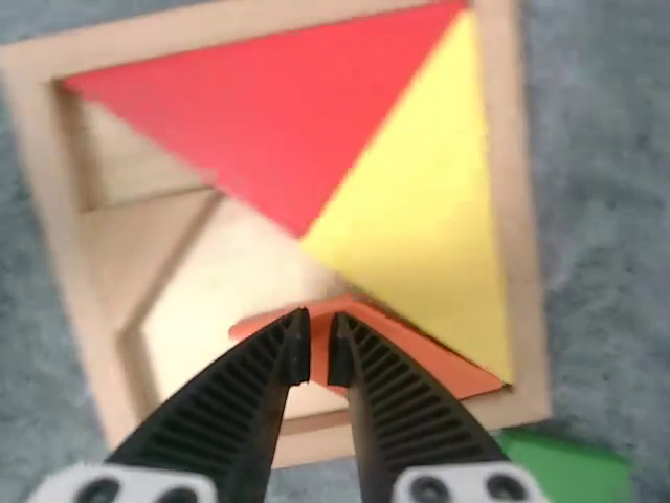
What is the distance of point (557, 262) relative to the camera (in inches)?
4.85

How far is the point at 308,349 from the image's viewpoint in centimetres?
11.3

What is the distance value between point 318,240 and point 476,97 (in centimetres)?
5.0

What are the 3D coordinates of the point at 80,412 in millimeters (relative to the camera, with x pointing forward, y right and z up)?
(135, -71, -47)

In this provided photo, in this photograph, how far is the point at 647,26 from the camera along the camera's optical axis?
0.113 meters

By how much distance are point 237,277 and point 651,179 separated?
10.8 cm

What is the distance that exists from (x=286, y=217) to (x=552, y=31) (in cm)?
7.7

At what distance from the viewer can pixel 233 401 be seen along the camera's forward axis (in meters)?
0.090

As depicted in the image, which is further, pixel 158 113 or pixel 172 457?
pixel 158 113

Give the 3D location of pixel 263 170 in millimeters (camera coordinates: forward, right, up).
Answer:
(115, -16, 18)

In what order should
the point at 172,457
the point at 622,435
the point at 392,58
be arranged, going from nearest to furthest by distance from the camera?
1. the point at 172,457
2. the point at 392,58
3. the point at 622,435

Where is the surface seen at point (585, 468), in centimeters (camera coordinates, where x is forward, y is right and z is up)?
(12.8, 6.9, -6.0)

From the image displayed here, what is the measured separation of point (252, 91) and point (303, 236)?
0.119ft

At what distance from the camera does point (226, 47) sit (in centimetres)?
11.2

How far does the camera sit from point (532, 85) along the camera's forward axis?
116 millimetres

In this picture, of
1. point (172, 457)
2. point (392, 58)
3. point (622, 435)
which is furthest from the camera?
point (622, 435)

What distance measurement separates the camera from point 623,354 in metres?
0.128

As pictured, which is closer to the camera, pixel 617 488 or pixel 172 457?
pixel 172 457

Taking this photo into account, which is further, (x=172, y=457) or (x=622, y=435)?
(x=622, y=435)

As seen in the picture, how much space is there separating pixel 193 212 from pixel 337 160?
0.130ft

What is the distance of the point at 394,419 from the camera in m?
0.090

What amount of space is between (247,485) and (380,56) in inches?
3.68

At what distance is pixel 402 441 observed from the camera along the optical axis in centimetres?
8.5
